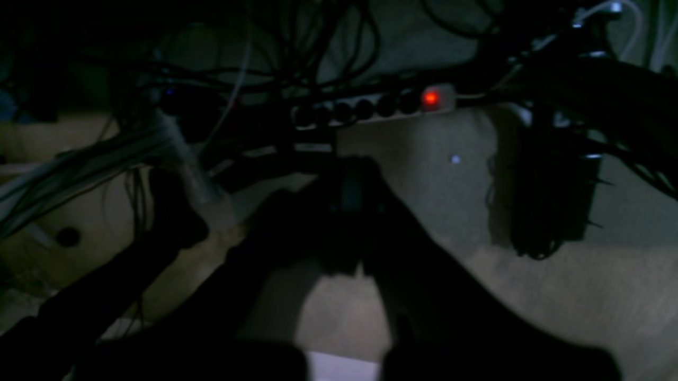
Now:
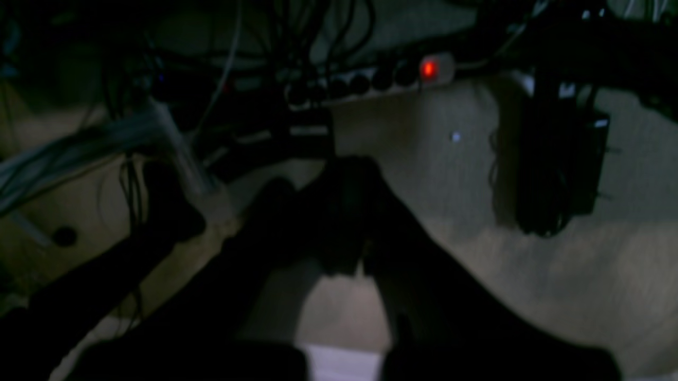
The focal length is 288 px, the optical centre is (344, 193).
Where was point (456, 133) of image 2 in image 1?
[456, 156]
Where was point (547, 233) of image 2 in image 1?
[540, 255]
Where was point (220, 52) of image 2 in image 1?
[227, 69]
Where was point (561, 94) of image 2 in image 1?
[557, 126]
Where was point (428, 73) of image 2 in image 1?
[430, 103]
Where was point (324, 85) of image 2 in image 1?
[330, 108]
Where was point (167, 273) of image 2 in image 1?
[168, 276]
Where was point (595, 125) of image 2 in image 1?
[588, 157]
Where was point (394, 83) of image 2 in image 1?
[397, 110]
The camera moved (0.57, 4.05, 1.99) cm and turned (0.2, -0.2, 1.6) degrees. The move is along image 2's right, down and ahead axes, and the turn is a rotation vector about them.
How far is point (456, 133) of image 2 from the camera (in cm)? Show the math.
Match in image 1: (456, 156)
Lens distortion: small
Without the rotation = (456, 156) rotated by (-0.2, 0.2, -1.6) degrees = (456, 154)
Parallax in y = 154 - 133 = 21 px
Pixels from centre = 154 - 193 = -39 px
Depth = (focal length * move down - pixels from centre * move ahead) / parallax = (288 * 4.05 - (-39) * 1.99) / 21 = (1166.4 - (-77.61)) / 21 = 1244.01 / 21 = 59.2 cm
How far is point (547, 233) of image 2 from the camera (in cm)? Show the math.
Match in image 1: (540, 255)
Lens distortion: small
Without the rotation = (540, 255) rotated by (-0.2, 0.2, -1.6) degrees = (543, 251)
Parallax in y = 251 - 233 = 18 px
Pixels from centre = 251 - 193 = 58 px
Depth = (focal length * move down - pixels from centre * move ahead) / parallax = (288 * 4.05 - 58 * 1.99) / 18 = (1166.4 - 115.42) / 18 = 1050.98 / 18 = 58.4 cm
